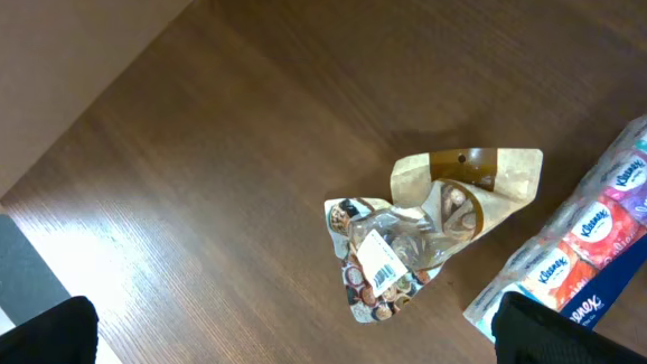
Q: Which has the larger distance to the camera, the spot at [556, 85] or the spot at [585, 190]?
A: The spot at [556, 85].
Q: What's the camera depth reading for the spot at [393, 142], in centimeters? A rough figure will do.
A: The depth is 42 centimetres.
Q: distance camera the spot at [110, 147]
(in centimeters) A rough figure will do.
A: It's 46 centimetres away.
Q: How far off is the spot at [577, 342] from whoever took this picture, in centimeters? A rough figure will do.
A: 7 centimetres, roughly.
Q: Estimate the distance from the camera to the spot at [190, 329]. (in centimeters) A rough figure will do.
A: Estimated at 40 centimetres.
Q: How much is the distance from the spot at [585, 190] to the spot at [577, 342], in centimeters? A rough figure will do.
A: Approximately 35 centimetres.
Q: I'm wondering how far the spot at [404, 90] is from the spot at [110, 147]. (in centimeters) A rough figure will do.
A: Roughly 38 centimetres in a straight line.
